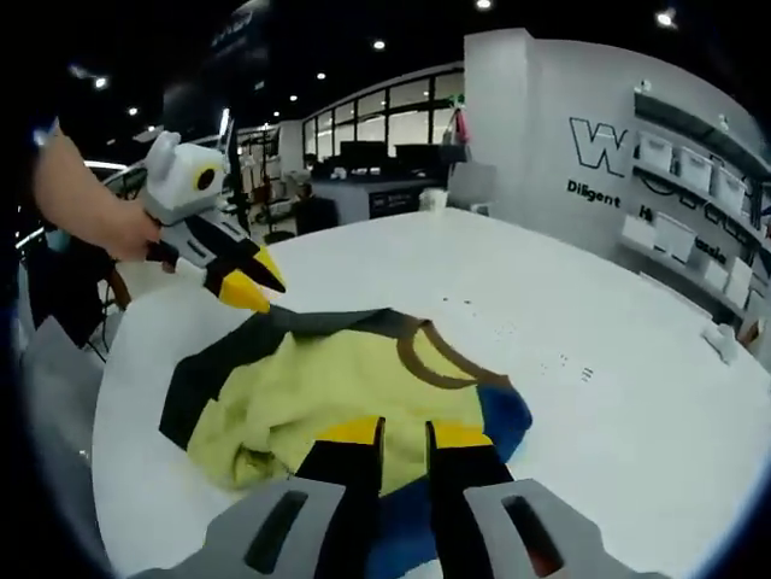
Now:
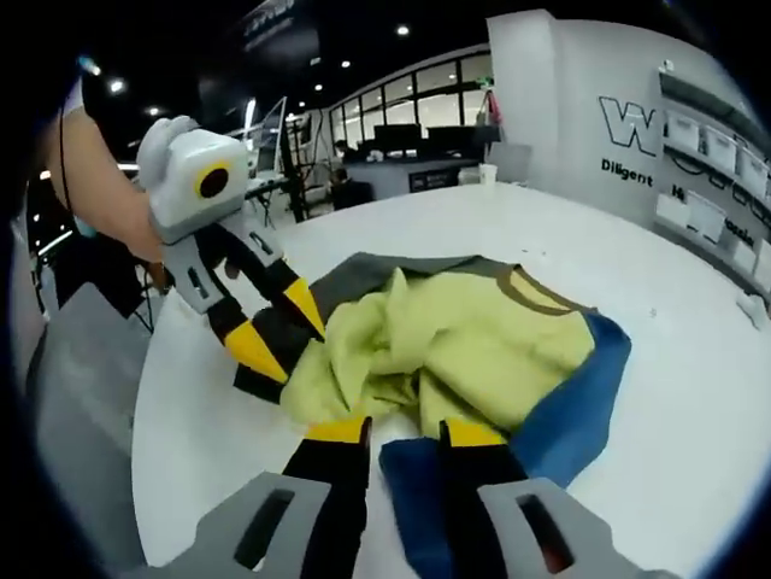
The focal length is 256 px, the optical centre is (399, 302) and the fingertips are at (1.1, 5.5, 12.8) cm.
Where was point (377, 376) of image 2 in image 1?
[248, 451]
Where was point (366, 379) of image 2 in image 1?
[242, 450]
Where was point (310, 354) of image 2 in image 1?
[206, 413]
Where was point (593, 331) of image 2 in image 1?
[485, 410]
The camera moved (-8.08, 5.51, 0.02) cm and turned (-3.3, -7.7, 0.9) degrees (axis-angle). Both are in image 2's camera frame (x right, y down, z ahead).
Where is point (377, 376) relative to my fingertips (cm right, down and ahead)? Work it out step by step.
In image 1: (248, 451)
Lens distortion: too large to triangulate
Depth ≈ 17.4 cm
Right of the camera ≈ -1.5 cm
Down from the camera ≈ 5.3 cm
From the fingertips = (right, down, depth) − fingertips = (-1.5, 5.3, 17.4) − (1.1, 5.5, 12.8) = (-2.6, -0.2, 4.6) cm
Between the fingers? no
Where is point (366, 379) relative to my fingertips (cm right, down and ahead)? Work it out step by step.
In image 1: (242, 450)
Lens distortion: too large to triangulate
Depth ≈ 17.0 cm
Right of the camera ≈ -2.3 cm
Down from the camera ≈ 5.3 cm
From the fingertips = (right, down, depth) − fingertips = (-2.3, 5.3, 17.0) − (1.1, 5.5, 12.8) = (-3.4, -0.2, 4.2) cm
Between the fingers? no
